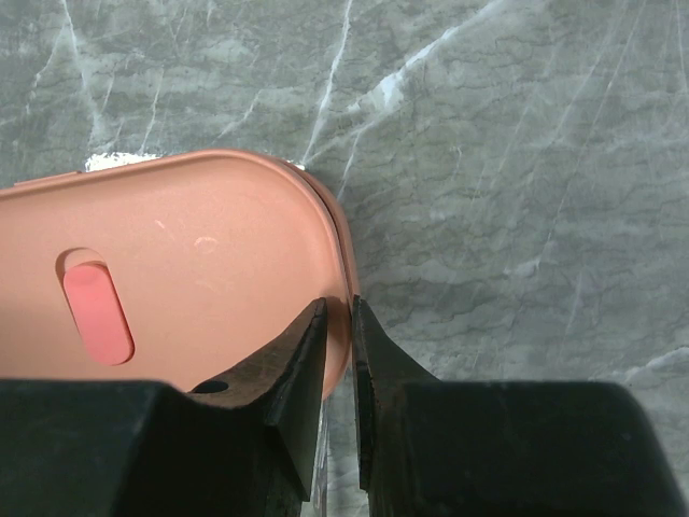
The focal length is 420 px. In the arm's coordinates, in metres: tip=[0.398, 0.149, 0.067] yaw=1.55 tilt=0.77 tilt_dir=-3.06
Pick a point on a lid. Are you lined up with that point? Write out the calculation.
Lid: pixel (195, 253)
Where the gripper would land if lowered straight down: (337, 308)
Error right in the picture ≈ -0.049 m
Error up in the picture ≈ 0.019 m
Picture right, in the arm's axes = (cos(yaw), sin(yaw)) = (cos(1.55), sin(1.55)) = (0.021, 1.000)
Picture up, in the arm's axes = (-sin(yaw), cos(yaw)) = (-1.000, 0.021)
Move = error right × picture right + error up × picture up = -0.049 × (0.021, 1.000) + 0.019 × (-1.000, 0.021) = (-0.020, -0.049) m
New position = tip + move = (0.398, 0.149) + (-0.020, -0.049) = (0.378, 0.100) m
Distance to move = √((-0.020)² + (-0.049)²) = 0.053 m
Lined up (within 0.02 m)? 0.053 ≥ 0.02, so no
